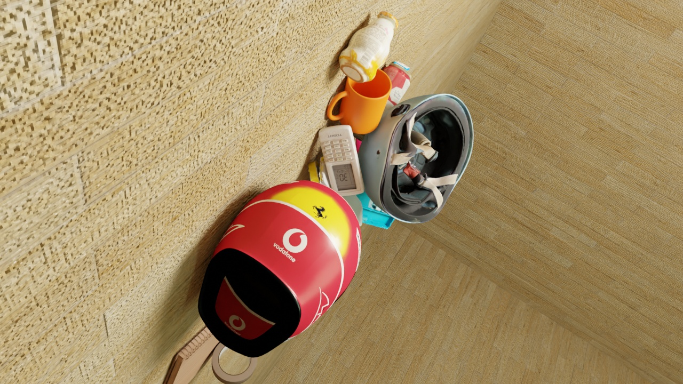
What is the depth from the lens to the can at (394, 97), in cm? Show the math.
Edges: (396, 61), (360, 143)
Real size across the line of sight ≈ 19.0 cm
Size in pixels = √((396 − 360)² + (143 − 61)²) = 90 px
Focal length ≈ 490 px
Distance = focal length × real size / size in pixels = 490 × 19.0 / 90 = 103.4 cm
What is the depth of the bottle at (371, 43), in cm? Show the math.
Edges: (392, 14), (348, 77)
Real size across the line of sight ≈ 11.7 cm
Size in pixels = √((392 − 348)² + (77 − 14)²) = 77 px
Distance = focal length × real size / size in pixels = 490 × 11.7 / 77 = 74.5 cm
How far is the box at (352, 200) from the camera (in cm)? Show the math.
Edges: (309, 163), (362, 223)
Real size across the line of sight ≈ 16.3 cm
Size in pixels = √((362 − 309)² + (223 − 163)²) = 80 px
Distance = focal length × real size / size in pixels = 490 × 16.3 / 80 = 99.8 cm
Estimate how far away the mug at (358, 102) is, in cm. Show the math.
Edges: (386, 74), (353, 132)
Real size across the line of sight ≈ 11.9 cm
Size in pixels = √((386 − 353)² + (132 − 74)²) = 67 px
Distance = focal length × real size / size in pixels = 490 × 11.9 / 67 = 87.0 cm
